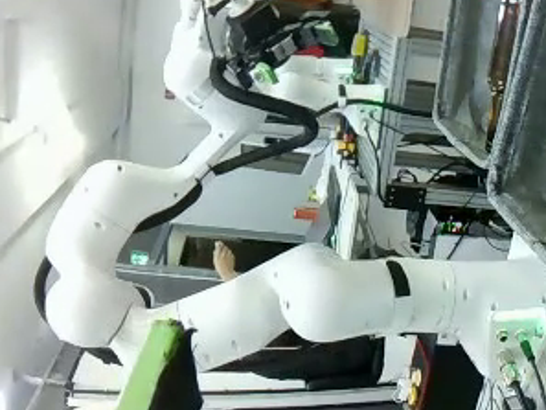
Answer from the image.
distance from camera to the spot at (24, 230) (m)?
3.627

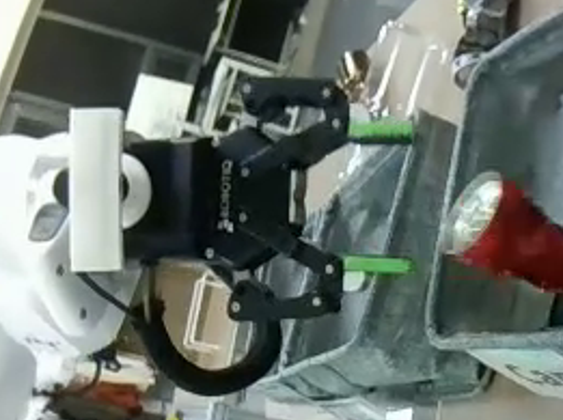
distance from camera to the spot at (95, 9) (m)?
5.323

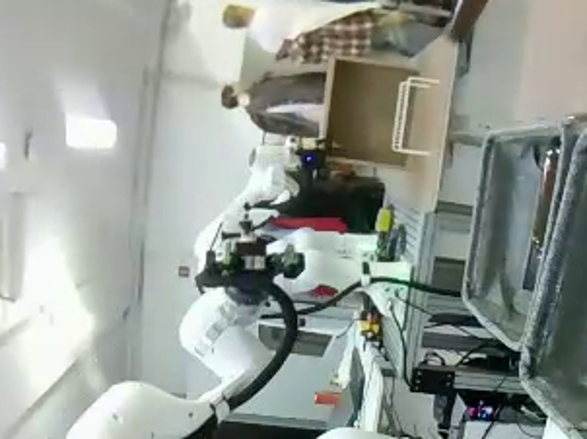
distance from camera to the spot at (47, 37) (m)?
3.453

